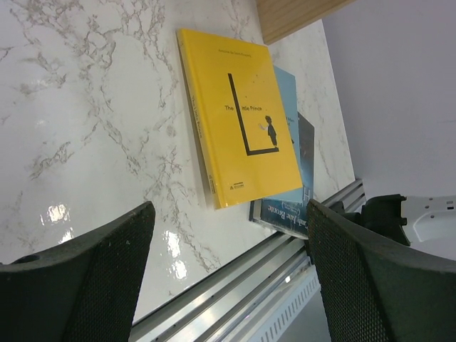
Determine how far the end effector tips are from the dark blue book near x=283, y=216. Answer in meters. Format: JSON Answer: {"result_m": 0.284}
